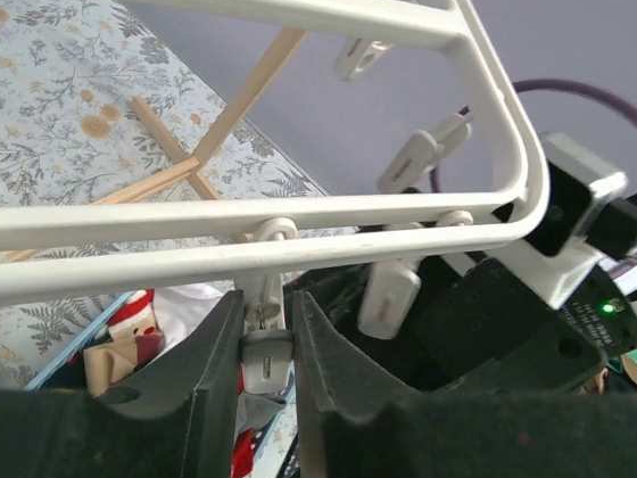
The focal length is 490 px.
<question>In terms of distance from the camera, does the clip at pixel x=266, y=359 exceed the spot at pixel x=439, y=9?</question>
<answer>no</answer>
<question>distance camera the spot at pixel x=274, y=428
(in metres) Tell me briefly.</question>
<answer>The depth is 0.608 m.</answer>
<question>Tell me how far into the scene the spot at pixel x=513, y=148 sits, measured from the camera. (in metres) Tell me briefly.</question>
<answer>Its depth is about 0.183 m.</answer>
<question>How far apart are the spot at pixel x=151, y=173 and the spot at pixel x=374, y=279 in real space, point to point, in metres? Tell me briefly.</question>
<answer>0.536 m or so.</answer>
